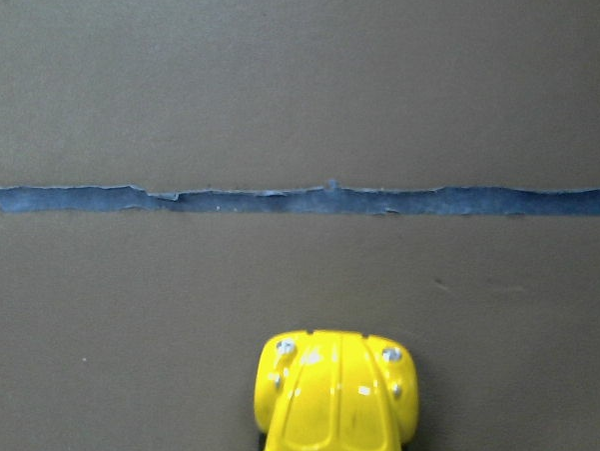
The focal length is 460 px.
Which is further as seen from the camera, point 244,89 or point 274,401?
point 244,89

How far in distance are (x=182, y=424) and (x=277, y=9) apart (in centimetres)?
15.0

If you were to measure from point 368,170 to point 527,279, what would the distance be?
2.49 inches

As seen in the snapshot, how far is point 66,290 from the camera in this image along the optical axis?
0.163m

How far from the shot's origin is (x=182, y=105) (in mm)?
169

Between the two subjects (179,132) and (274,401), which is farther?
(179,132)

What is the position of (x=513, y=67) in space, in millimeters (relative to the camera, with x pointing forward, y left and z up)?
(162, -75, 55)

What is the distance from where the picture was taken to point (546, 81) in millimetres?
160

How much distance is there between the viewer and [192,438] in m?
0.153

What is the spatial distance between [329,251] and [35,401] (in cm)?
11.3

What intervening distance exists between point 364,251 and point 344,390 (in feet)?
0.155

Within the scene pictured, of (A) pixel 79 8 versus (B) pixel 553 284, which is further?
(A) pixel 79 8

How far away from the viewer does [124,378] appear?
0.516ft

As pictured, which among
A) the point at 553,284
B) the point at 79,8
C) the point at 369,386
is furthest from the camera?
the point at 79,8

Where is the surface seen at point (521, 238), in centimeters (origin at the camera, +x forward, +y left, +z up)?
(15.4, -7.3, -0.4)

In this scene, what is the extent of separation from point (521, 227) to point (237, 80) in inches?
4.38

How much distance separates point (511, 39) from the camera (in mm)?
163

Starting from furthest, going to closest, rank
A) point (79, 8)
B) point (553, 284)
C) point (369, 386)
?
point (79, 8), point (553, 284), point (369, 386)

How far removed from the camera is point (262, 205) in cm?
16.2

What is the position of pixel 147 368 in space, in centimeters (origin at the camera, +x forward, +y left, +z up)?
(15.7, 5.1, -4.8)

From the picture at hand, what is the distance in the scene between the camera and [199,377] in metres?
0.155

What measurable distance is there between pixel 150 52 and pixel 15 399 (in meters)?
0.131

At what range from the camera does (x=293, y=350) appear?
14.0cm
